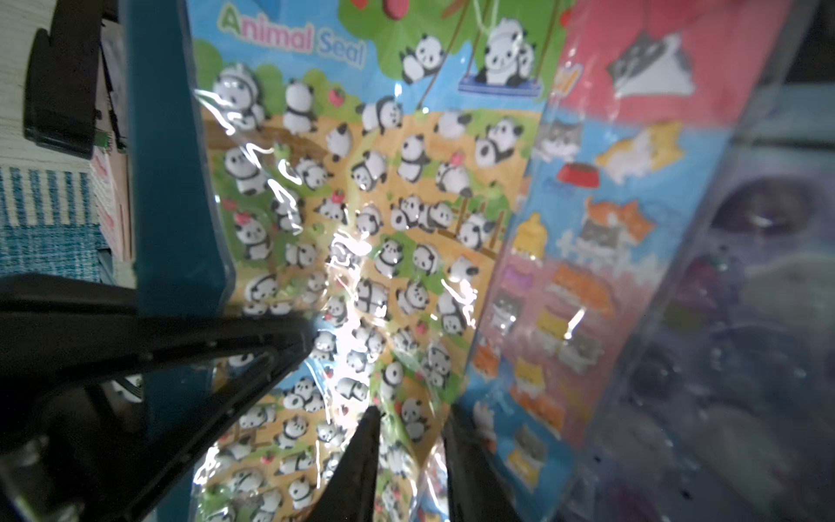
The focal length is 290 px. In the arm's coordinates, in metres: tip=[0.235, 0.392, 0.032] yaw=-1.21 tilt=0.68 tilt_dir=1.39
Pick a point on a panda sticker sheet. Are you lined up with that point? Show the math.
Panda sticker sheet: at (384, 202)
Where the gripper would land if it went straight down: (415, 424)
Offset right in the picture ≈ -0.007 m
Offset up in the picture ≈ 0.067 m
Picture right, in the arm's axes = (cos(yaw), sin(yaw)) = (cos(-1.21), sin(-1.21)) = (0.353, -0.936)
Picture up, in the arm's axes = (-sin(yaw), cos(yaw)) = (0.936, 0.353)
Move = offset right × picture right + offset up × picture up = -0.007 × (0.353, -0.936) + 0.067 × (0.936, 0.353) = (0.060, 0.030) m
Goal = tip + move = (0.235, 0.392) + (0.060, 0.030) = (0.295, 0.422) m
Distance to move = √(0.060² + 0.030²) = 0.067 m
Lined up (within 0.02 m)? 0.067 ≥ 0.02, so no
